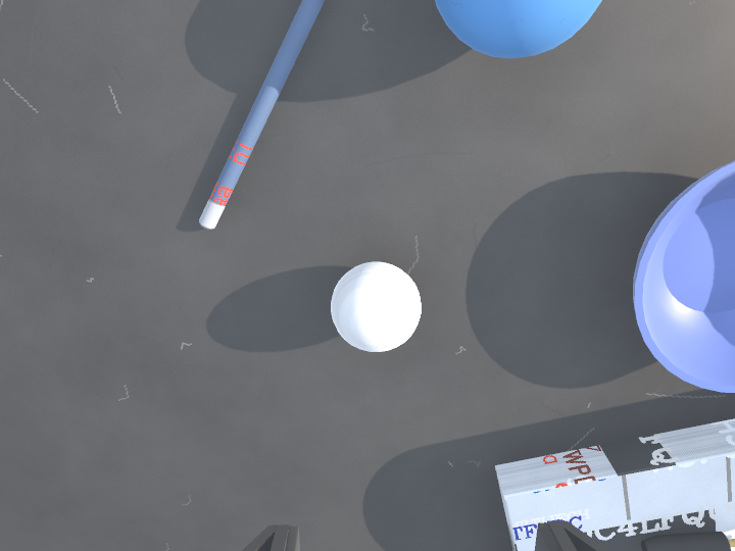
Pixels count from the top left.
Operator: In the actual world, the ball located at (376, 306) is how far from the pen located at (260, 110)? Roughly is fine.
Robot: 9 centimetres.
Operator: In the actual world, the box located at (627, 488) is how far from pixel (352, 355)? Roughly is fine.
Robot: 14 centimetres.
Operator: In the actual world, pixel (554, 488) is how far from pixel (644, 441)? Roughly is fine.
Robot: 5 centimetres.
